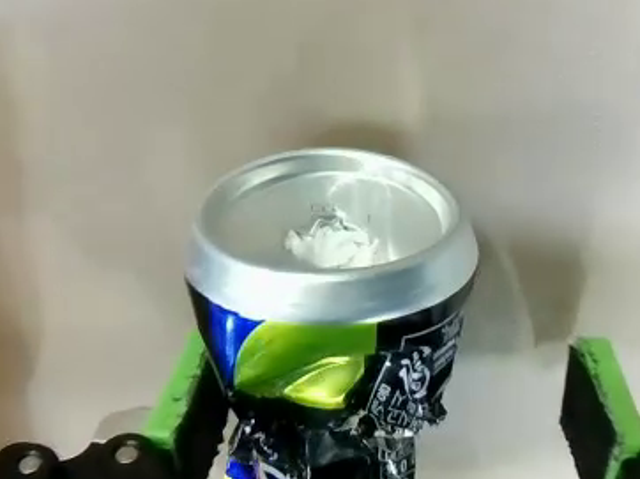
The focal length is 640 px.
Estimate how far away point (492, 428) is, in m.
0.17
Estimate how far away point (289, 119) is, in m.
0.13
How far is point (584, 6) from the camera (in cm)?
11.9
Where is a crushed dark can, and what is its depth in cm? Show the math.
Pixel: (336, 255)
Edges: (215, 364), (455, 353)
Apparent size = √((455 − 215)² + (364 − 353)²) = 240 px
Physical size ≈ 4.2 cm
Depth = focal length × physical size ÷ apparent size = 640 × 4.2 ÷ 240 = 11.2 cm
